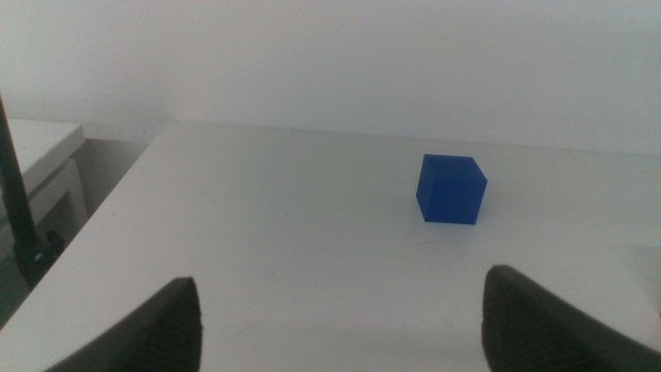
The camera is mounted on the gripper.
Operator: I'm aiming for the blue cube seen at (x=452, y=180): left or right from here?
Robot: Right
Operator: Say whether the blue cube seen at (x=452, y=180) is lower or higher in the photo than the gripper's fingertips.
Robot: Higher
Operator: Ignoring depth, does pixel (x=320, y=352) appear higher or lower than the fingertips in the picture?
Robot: Lower
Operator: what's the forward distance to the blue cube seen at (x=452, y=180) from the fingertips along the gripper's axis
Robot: Around 12.1in
